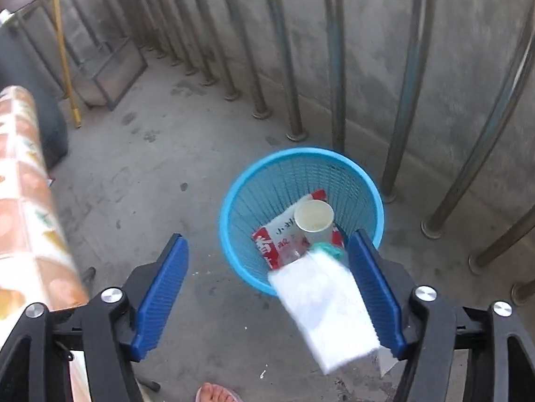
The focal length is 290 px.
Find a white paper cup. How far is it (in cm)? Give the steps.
Location: (314, 216)
Opposite edges: (294, 220), (332, 223)
Size in pixels = √((332 - 294)² + (223 - 220)²) = 38 px
Real size ≈ 7.2 cm
Distance = focal length × real size / size in pixels = 290 × 7.2 / 38 = 54.9 cm
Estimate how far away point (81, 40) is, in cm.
123.8
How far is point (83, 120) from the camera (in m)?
1.117
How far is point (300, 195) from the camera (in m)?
0.576
